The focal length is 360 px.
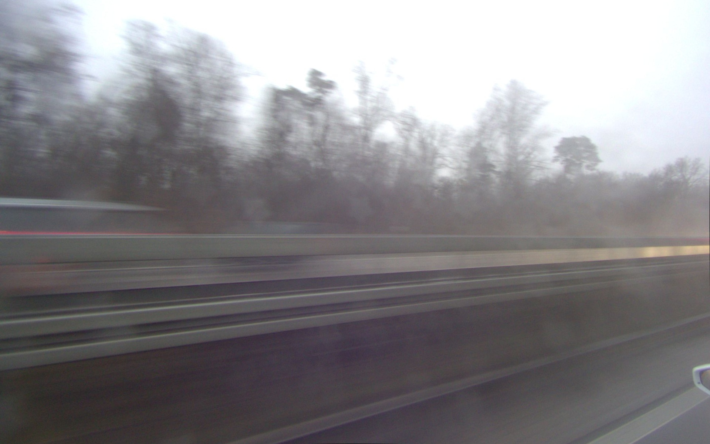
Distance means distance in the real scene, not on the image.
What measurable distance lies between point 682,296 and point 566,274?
2.92 meters

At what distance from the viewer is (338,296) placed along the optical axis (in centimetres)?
350

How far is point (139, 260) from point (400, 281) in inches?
110

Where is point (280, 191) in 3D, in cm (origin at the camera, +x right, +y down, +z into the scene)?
(-761, -316, 3598)

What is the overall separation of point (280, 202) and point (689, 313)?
1298 inches

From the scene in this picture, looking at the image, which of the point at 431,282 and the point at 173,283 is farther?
the point at 431,282

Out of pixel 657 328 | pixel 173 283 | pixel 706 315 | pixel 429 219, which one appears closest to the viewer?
pixel 173 283

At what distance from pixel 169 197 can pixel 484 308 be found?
5157mm

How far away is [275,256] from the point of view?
3398 mm

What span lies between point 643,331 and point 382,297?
4072mm

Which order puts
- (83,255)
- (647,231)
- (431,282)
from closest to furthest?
(83,255) → (431,282) → (647,231)

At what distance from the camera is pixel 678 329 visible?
5474mm

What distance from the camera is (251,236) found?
3.43 meters

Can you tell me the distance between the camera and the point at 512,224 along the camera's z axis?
48.2 metres

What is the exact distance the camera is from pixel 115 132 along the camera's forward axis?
25.6 meters

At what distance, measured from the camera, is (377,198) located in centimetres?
3637

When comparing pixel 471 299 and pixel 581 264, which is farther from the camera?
pixel 581 264

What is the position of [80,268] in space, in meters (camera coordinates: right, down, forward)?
(-2.00, 0.30, 2.62)

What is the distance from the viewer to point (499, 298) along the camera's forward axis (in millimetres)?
4666

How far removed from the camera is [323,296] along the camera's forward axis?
11.2ft

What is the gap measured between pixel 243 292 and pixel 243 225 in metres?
0.76

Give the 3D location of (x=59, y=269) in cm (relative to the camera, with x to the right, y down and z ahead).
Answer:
(-209, 30, 255)

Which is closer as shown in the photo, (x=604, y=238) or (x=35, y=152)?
(x=604, y=238)
